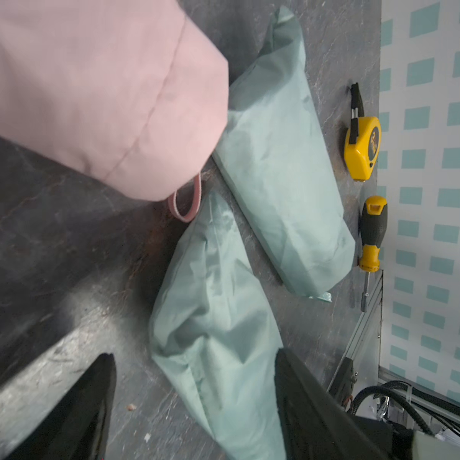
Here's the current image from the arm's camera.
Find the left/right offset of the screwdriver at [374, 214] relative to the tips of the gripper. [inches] 10.0 in right
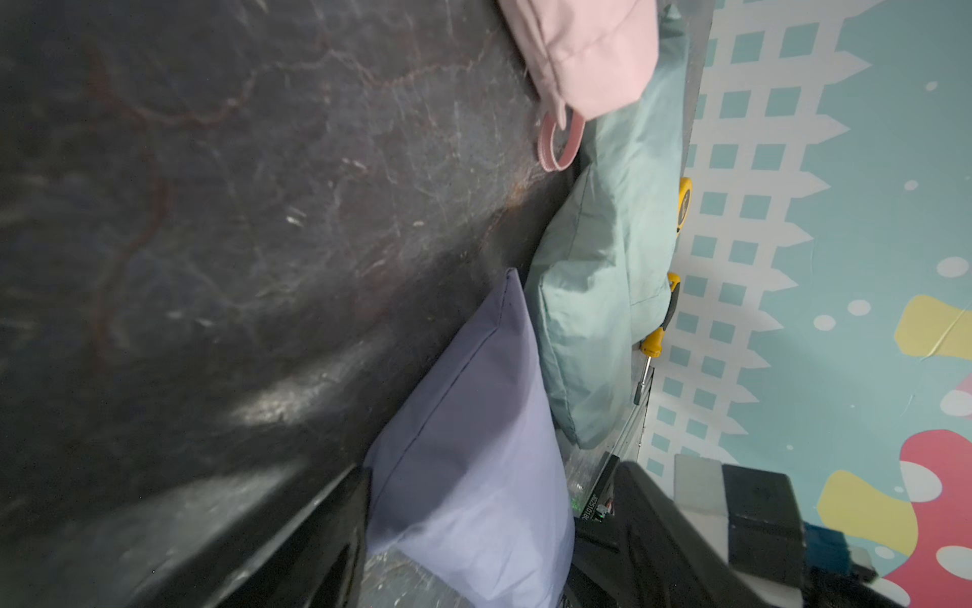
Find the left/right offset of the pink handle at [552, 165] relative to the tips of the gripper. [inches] 1.0 in right
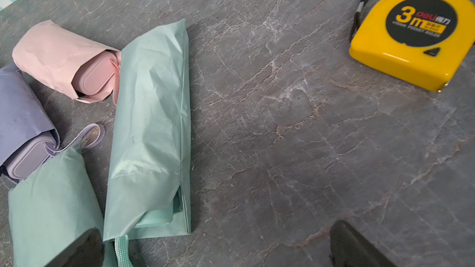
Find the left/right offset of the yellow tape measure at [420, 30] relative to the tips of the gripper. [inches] 5.1 in right
